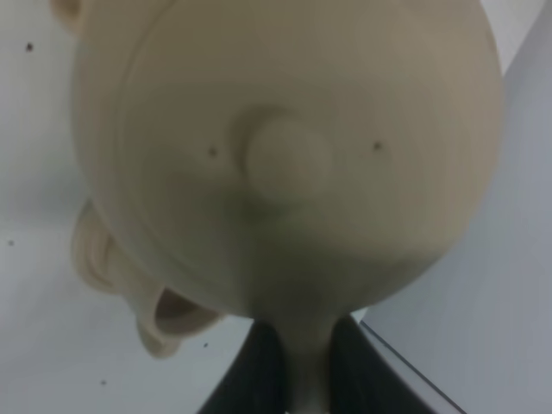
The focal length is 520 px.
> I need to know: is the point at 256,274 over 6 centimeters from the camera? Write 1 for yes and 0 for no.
1
